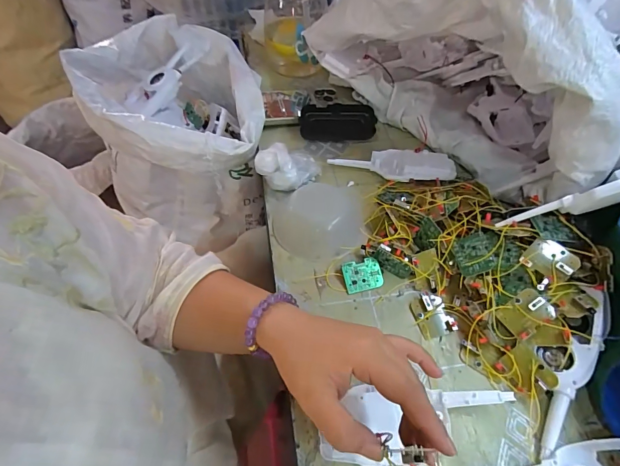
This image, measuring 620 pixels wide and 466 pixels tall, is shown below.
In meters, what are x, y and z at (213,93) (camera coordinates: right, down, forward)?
(-0.176, -0.254, 0.637)

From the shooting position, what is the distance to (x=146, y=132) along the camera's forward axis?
452 mm

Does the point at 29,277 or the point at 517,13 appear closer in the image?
the point at 29,277

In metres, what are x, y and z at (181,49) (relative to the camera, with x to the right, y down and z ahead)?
(-0.213, -0.303, 0.577)

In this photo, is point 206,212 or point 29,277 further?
point 206,212

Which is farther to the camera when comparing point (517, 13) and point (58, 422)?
point (517, 13)

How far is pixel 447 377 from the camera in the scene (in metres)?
0.34

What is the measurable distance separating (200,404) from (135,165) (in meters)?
0.37

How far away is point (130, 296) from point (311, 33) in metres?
0.43

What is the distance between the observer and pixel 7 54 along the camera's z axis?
3.902 feet

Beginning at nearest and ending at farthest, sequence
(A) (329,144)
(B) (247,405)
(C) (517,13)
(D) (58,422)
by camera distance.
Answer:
(D) (58,422)
(C) (517,13)
(B) (247,405)
(A) (329,144)

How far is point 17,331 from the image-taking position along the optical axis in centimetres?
19.1

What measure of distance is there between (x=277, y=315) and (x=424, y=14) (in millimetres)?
350

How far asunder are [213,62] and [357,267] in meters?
0.42

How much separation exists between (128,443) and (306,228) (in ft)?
0.84

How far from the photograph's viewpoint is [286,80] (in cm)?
63.3

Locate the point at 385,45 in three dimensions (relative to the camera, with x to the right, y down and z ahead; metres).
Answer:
(0.130, -0.321, 0.598)

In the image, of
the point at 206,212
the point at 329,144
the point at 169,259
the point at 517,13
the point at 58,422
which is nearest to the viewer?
the point at 58,422

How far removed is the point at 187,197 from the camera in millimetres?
593

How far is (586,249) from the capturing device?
33.8 centimetres

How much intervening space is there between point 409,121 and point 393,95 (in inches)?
1.90

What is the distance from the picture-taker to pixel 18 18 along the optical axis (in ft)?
3.75

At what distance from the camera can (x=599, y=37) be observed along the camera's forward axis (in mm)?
268
